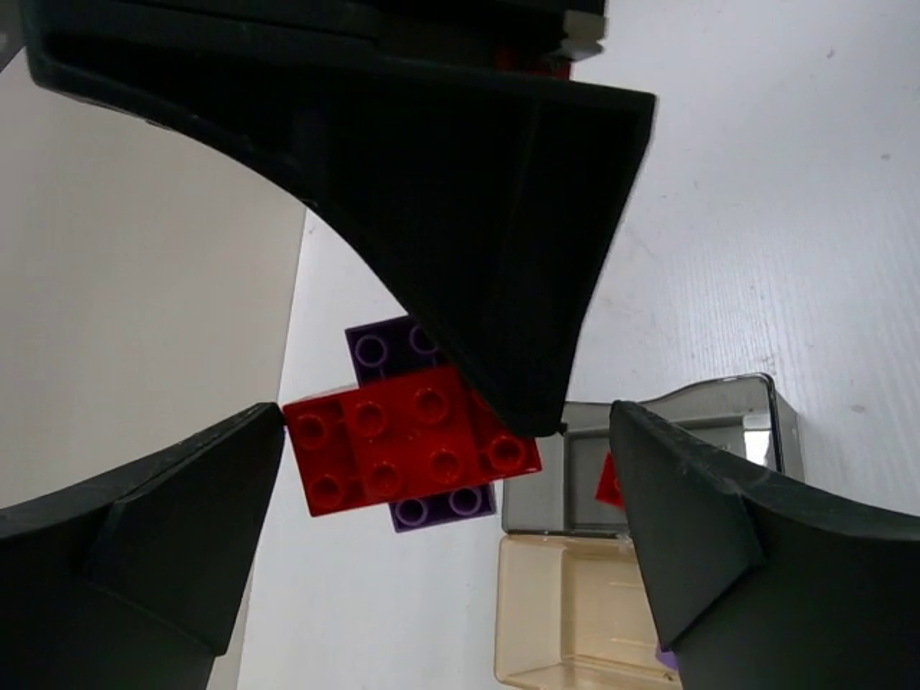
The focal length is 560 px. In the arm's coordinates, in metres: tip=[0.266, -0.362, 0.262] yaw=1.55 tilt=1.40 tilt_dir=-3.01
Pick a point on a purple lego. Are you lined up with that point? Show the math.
Purple lego: pixel (475, 502)
Where the gripper would land if lowered vertically: (442, 414)
Gap right in the picture ~ -0.007 m (measured in the arm's xy plane; from this camera angle, the point appears right of the landing spot)
Gap up in the picture ~ -0.019 m
Picture right, in the arm's axes = (cos(yaw), sin(yaw)) = (cos(1.55), sin(1.55)) = (0.021, 1.000)
Picture up, in the arm's axes = (-sin(yaw), cos(yaw)) = (-1.000, 0.021)
Move = gap right * picture right + gap up * picture up = -0.007 * (0.021, 1.000) + (-0.019) * (-1.000, 0.021) = (0.019, -0.007) m
New position = tip + move = (0.266, -0.362) + (0.019, -0.007) = (0.285, -0.369) m
Length of the move = sqrt(0.019**2 + (-0.007)**2) = 0.02025 m
Lined up (within 0.02 m)? 0.02025 >= 0.02, so no
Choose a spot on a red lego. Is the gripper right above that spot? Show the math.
Red lego: pixel (413, 434)
Where the gripper would land if lowered vertically: (442, 414)
Gap right in the picture ~ -0.003 m
Gap up in the picture ~ -0.007 m
Picture right, in the arm's axes = (cos(yaw), sin(yaw)) = (cos(1.55), sin(1.55)) = (0.021, 1.000)
Picture up, in the arm's axes = (-sin(yaw), cos(yaw)) = (-1.000, 0.021)
Move = gap right * picture right + gap up * picture up = -0.003 * (0.021, 1.000) + (-0.007) * (-1.000, 0.021) = (0.007, -0.003) m
New position = tip + move = (0.266, -0.362) + (0.007, -0.003) = (0.273, -0.365) m
Length of the move = sqrt(0.007**2 + (-0.003)**2) = 0.008 m
Lined up (within 0.02 m)? 0.008 < 0.02, so yes
